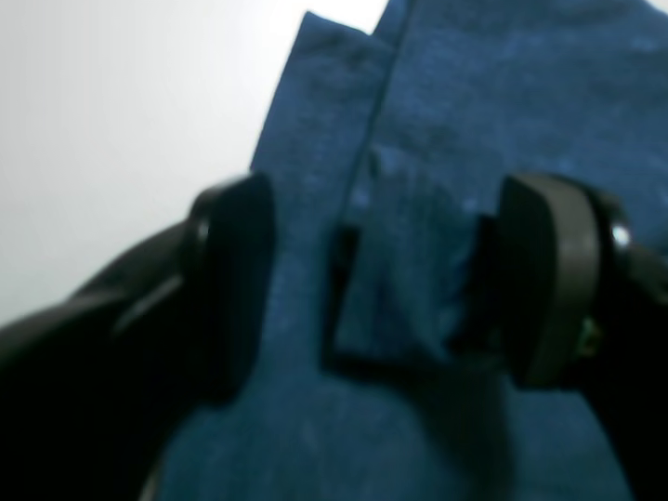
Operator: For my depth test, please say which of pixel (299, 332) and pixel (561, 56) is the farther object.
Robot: Pixel (561, 56) sits farther back.
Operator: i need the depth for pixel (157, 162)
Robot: That's 138 mm.
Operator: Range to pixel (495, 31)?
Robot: Approximately 146 mm.
